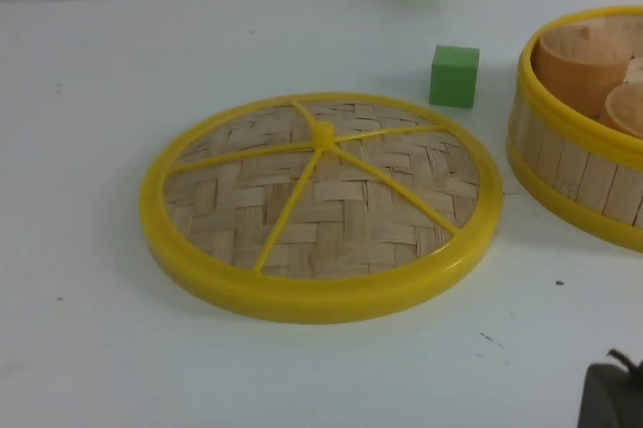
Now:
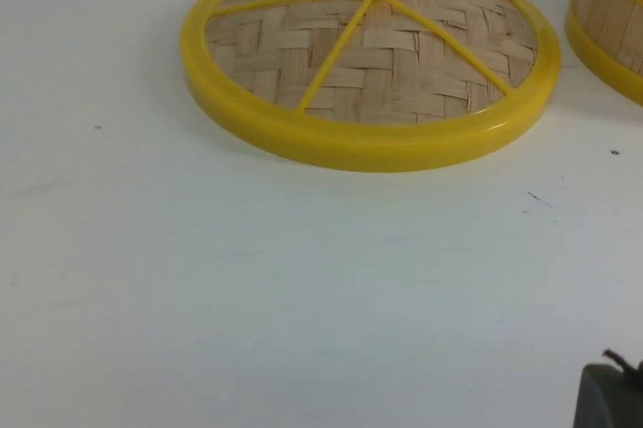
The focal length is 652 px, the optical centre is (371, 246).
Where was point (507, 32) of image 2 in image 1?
[451, 170]
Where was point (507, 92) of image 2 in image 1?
[454, 233]
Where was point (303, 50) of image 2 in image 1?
[258, 208]
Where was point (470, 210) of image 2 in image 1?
[425, 357]
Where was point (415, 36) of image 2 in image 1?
[363, 185]
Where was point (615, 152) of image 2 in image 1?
[559, 282]
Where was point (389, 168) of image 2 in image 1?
[346, 319]
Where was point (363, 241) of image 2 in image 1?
[324, 403]
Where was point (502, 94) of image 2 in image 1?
[449, 235]
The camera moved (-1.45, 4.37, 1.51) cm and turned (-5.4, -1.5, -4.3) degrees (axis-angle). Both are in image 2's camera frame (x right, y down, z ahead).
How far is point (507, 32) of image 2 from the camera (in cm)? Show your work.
Same point in image 1: (451, 170)
Lens distortion: small
Without the rotation = (451, 170) rotated by (5.4, 1.5, 4.3) degrees = (478, 114)
Shift in y = 114 − 32 = 82 px
Pixels from centre = 114 − 246 = -132 px
Depth = (focal length × move down − pixels from centre × move ahead) / shift = (652 × 4.37 − (-132) × 1.51) / 82 = (2849.24 − (-199.32)) / 82 = 3048.56 / 82 = 37.2 cm
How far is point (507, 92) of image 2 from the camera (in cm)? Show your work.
Same point in image 1: (454, 233)
Lens distortion: small
Without the rotation = (454, 233) rotated by (5.4, 1.5, 4.3) degrees = (475, 178)
Shift in y = 178 − 92 = 86 px
Pixels from centre = 178 − 246 = -68 px
Depth = (focal length × move down − pixels from centre × move ahead) / shift = (652 × 4.37 − (-68) × 1.51) / 86 = (2849.24 − (-102.68)) / 86 = 2951.92 / 86 = 34.3 cm
